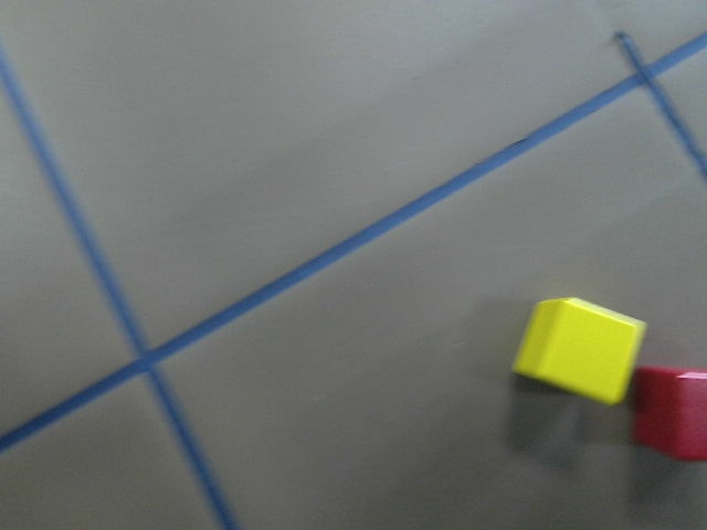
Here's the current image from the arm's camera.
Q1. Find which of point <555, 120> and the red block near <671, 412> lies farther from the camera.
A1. Point <555, 120>

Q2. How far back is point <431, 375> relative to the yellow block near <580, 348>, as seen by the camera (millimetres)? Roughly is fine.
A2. Around 46 mm

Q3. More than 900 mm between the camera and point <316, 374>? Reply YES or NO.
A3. NO

